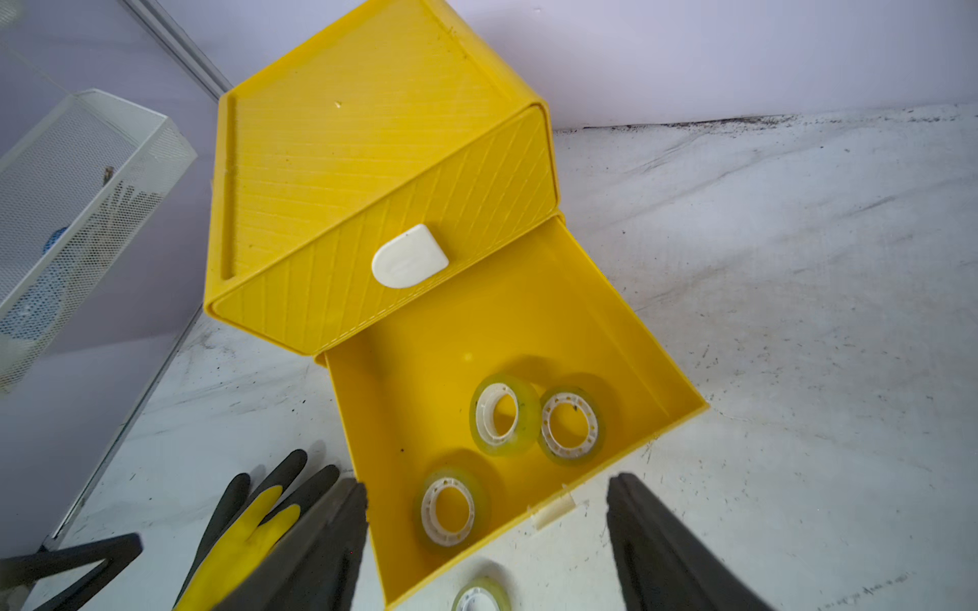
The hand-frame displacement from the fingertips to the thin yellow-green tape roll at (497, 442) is 0.8cm to the right, 8.3cm down and 9.2cm forward.
